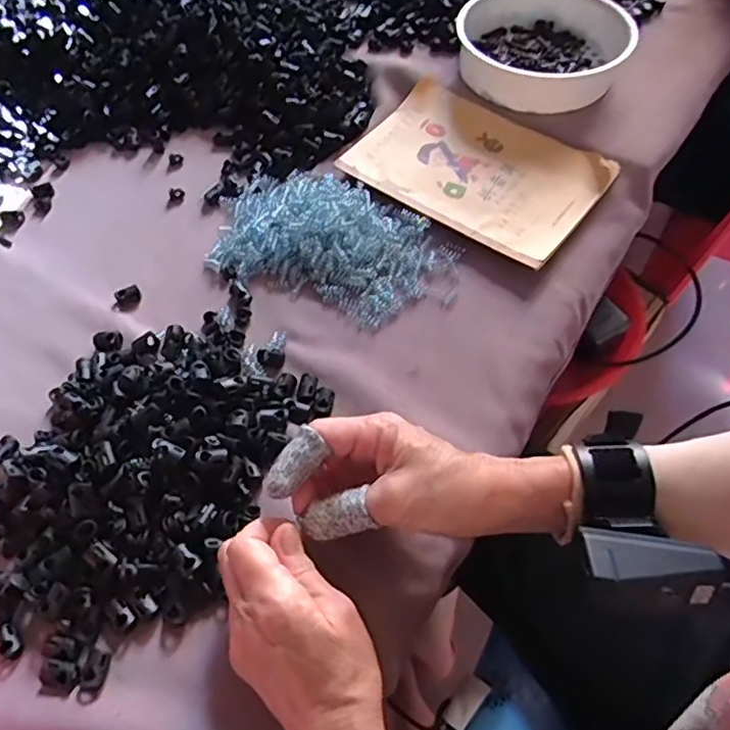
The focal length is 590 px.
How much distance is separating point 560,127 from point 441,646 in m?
0.613

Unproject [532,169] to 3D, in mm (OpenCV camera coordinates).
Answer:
(149, -175, 528)

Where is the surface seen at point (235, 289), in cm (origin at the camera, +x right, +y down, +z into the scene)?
(-10.6, -6.2, 47.0)

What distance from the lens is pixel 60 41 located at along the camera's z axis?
22.32 inches

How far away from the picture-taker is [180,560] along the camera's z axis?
344 mm

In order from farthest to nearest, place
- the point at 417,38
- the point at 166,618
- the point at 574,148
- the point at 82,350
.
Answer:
1. the point at 417,38
2. the point at 574,148
3. the point at 82,350
4. the point at 166,618

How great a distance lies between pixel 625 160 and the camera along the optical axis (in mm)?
532

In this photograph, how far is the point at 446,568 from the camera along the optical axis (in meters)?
0.376

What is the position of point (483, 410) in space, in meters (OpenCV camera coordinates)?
(0.082, 0.032, 0.419)

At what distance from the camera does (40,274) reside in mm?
478

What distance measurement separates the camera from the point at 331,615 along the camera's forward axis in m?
0.295

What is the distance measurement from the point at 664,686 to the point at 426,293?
0.328 meters

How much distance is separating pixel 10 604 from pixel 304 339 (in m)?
0.255

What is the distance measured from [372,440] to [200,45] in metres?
0.468

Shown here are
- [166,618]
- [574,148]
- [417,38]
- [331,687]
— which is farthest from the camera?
[417,38]

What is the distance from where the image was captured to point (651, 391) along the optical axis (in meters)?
1.071

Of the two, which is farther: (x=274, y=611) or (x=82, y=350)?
(x=82, y=350)

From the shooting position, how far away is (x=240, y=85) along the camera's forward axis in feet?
1.885

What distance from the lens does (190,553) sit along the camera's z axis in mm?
348

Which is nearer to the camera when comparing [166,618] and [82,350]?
[166,618]

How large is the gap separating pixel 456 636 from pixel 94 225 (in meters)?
0.637

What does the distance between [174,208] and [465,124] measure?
0.943 feet

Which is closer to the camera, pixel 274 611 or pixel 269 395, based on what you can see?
pixel 274 611
